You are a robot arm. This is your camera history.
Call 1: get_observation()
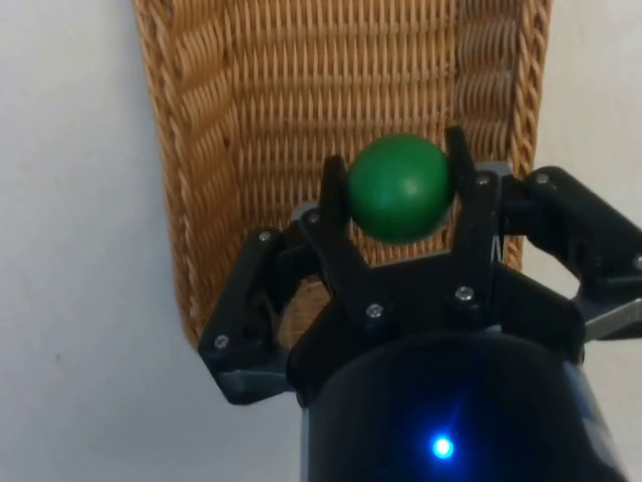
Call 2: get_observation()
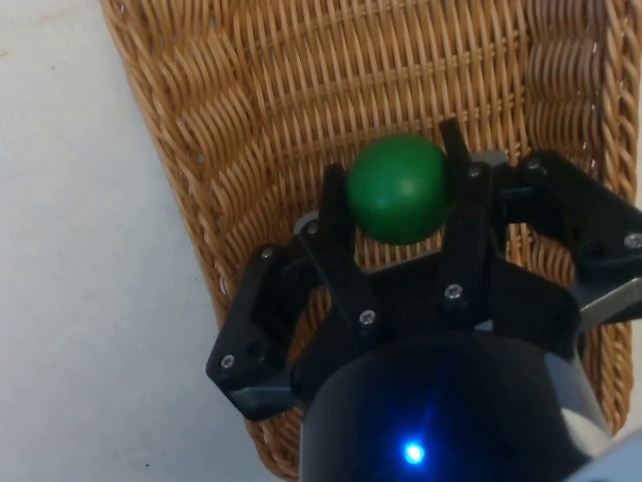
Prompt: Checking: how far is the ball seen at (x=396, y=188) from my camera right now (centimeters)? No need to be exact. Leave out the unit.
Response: 20

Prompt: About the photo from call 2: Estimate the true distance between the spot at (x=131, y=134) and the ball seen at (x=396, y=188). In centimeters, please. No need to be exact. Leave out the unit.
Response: 17

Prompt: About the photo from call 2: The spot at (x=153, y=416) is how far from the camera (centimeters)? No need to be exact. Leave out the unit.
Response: 40

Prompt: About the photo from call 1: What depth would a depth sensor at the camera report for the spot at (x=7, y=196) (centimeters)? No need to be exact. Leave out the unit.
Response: 37

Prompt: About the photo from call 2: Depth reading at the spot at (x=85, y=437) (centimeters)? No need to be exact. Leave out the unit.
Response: 41

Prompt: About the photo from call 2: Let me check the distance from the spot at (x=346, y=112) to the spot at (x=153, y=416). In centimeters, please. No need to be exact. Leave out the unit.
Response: 24

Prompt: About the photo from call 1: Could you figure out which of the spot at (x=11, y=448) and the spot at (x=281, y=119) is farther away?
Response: spot at (x=11, y=448)

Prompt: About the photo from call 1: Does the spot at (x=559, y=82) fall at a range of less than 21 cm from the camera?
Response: no

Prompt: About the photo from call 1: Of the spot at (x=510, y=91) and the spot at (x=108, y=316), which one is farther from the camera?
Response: spot at (x=108, y=316)

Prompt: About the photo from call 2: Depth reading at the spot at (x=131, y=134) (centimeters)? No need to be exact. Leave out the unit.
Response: 30

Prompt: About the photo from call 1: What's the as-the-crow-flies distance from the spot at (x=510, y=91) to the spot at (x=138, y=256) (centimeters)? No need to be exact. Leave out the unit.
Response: 24

